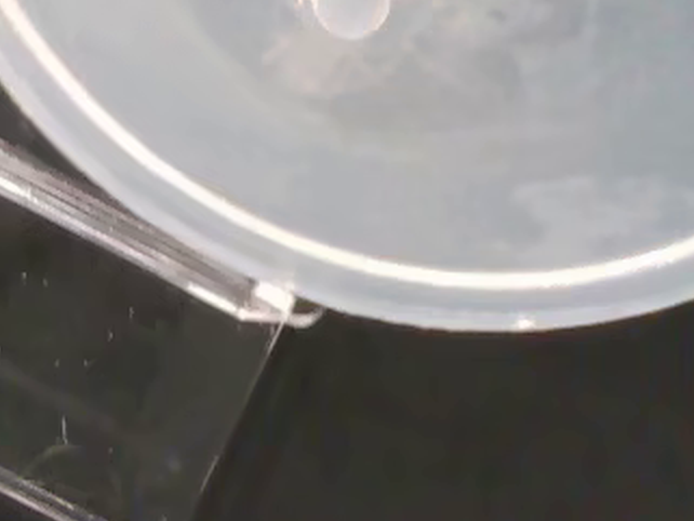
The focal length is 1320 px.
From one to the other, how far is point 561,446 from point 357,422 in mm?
67

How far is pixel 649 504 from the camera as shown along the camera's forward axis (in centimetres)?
42.8

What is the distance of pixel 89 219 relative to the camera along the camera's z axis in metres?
0.227

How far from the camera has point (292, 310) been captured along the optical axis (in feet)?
0.740

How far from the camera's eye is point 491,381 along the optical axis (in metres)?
0.430

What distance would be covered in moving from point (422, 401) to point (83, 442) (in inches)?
4.28

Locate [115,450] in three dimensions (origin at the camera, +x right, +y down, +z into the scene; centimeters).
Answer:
(-6.9, 5.7, 38.9)

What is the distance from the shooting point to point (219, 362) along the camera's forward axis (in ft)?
1.338

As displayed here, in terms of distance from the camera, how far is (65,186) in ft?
0.743

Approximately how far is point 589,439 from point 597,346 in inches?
1.28

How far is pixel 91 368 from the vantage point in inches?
15.61

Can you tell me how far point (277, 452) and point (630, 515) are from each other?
11.4cm

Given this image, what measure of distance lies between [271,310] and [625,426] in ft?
0.783

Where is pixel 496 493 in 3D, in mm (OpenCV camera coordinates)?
(47, 73, 416)

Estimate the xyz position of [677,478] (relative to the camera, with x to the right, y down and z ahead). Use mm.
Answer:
(106, 71, 434)

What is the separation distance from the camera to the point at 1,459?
37.9cm

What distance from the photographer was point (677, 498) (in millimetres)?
431

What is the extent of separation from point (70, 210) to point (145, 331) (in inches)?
7.21
